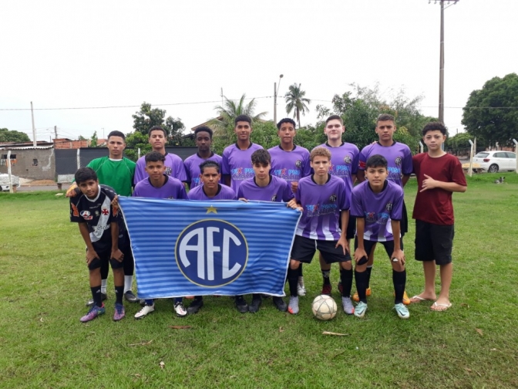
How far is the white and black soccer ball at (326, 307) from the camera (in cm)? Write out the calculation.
Endpoints: (324, 294), (324, 320)
True size ≈ 27.6 cm
Size in the image = 320 - 294 = 26 px
Focal length ≈ 350 px
Depth = focal length × true size / size in the image = 350 × 27.6 / 26 = 371.5 cm
